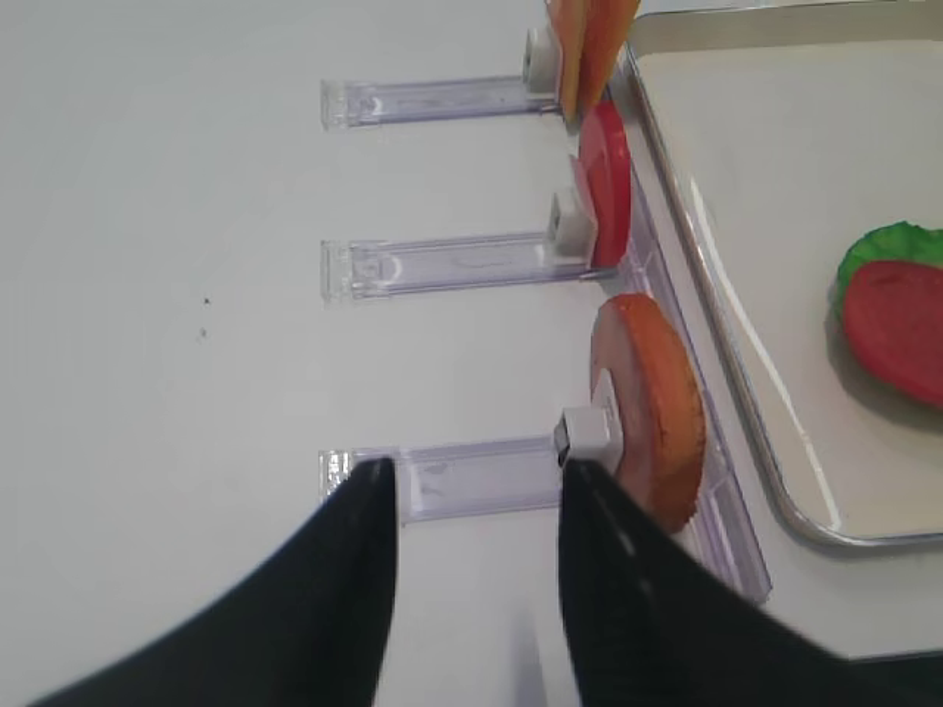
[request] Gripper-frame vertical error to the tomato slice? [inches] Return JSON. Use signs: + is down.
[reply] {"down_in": -0.6}
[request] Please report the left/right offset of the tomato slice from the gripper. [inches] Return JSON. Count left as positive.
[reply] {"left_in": -2.5}
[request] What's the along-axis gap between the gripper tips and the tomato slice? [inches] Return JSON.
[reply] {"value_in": 9.6}
